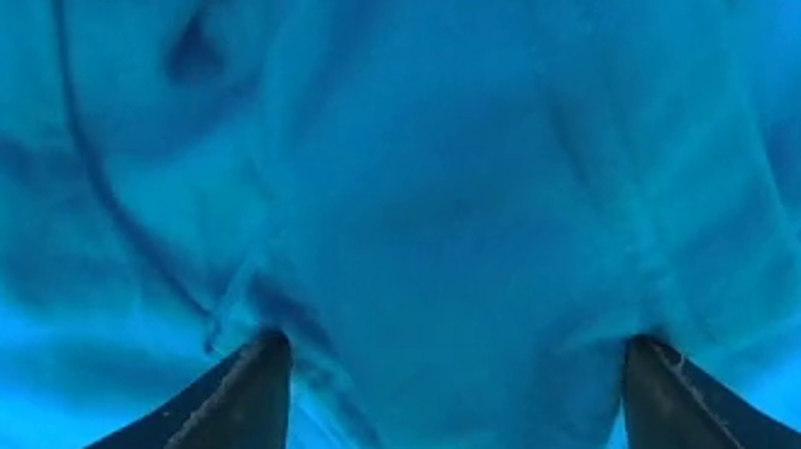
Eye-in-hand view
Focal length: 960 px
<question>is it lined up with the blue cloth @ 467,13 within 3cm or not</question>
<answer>No</answer>
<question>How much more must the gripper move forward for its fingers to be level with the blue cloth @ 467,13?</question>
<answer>Roughly 2.8cm ahead of the tips.</answer>
